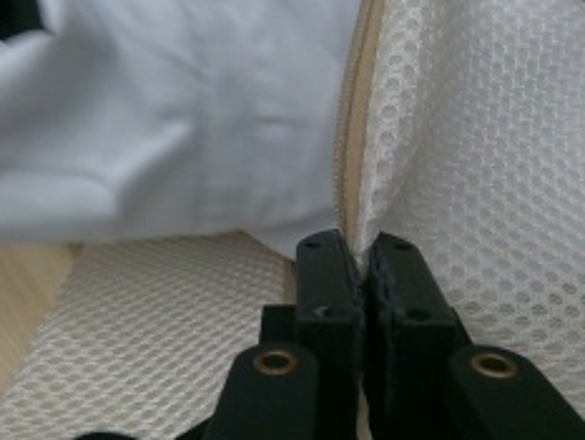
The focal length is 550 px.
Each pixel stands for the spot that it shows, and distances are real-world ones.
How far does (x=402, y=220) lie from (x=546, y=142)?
6.2 cm

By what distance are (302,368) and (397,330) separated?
0.01m

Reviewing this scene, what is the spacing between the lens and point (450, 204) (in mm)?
141

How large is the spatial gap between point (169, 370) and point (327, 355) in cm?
9.5

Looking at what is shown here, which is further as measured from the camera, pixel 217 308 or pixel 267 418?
pixel 217 308

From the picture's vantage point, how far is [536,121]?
0.540ft

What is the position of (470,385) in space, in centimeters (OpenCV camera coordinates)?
(2.1, 2.0, 6.4)

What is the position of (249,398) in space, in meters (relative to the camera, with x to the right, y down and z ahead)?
(-0.005, 0.021, 0.063)

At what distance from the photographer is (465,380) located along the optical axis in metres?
0.07

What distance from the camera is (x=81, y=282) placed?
17.9cm

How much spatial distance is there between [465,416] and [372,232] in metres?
0.05

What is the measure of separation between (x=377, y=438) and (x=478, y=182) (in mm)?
89

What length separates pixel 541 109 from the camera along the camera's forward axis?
0.17 metres

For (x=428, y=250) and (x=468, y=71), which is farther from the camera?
(x=468, y=71)

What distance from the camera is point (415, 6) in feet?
0.37

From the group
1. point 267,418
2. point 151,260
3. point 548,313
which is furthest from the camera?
point 151,260

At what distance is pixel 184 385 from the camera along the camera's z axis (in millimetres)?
153

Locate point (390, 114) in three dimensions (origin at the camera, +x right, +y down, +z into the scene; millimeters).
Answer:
(19, -20, 106)

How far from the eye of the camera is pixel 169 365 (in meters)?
0.16

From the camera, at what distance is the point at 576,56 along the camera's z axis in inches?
6.97

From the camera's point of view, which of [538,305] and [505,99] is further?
[505,99]

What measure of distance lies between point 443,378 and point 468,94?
0.10 m

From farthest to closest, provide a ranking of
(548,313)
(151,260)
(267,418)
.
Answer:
(151,260)
(548,313)
(267,418)
